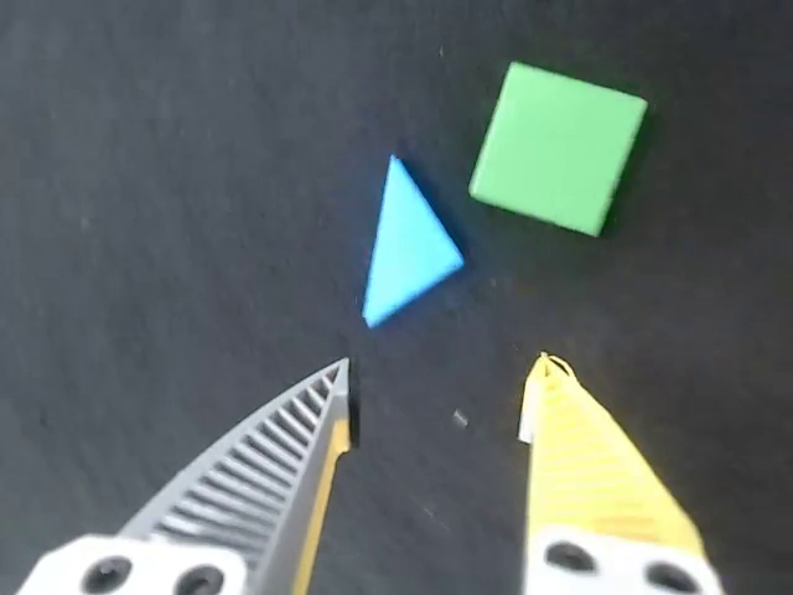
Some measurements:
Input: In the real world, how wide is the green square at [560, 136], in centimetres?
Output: 3.4 centimetres.
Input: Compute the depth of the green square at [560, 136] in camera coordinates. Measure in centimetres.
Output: 14.0 centimetres.
